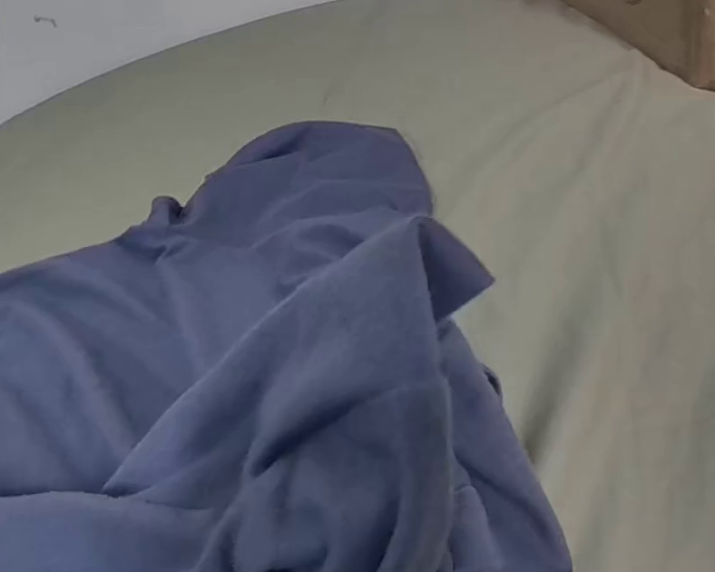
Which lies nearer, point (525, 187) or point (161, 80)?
point (525, 187)

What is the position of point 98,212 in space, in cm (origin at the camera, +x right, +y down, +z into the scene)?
(-24.0, -7.8, 44.6)

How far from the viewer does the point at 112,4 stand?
0.875 m

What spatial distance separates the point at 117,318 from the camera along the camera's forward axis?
23.4 centimetres

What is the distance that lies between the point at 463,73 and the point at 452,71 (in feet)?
0.049

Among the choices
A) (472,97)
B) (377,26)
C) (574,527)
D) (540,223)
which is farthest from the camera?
(377,26)

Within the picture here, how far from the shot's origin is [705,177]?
1.085 ft

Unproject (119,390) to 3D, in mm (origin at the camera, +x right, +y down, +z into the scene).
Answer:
(-103, 43, 204)

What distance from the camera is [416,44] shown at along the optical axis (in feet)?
1.985

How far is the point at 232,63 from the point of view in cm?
70.5

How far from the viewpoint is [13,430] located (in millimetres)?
196

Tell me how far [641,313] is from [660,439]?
75 millimetres

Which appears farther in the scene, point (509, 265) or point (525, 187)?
point (525, 187)

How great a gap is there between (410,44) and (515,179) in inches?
13.57

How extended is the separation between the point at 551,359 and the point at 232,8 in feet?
3.127

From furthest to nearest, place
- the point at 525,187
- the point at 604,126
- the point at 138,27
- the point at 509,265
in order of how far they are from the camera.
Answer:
the point at 138,27 → the point at 604,126 → the point at 525,187 → the point at 509,265

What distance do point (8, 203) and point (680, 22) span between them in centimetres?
79.8

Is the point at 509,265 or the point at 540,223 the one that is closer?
the point at 509,265

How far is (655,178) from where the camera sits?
334mm

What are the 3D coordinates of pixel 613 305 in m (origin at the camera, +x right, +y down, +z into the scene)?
(0.136, 0.005, 0.255)

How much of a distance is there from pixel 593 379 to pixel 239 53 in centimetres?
71.3

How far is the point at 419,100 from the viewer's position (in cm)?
47.1

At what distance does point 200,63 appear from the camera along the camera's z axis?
2.472 feet
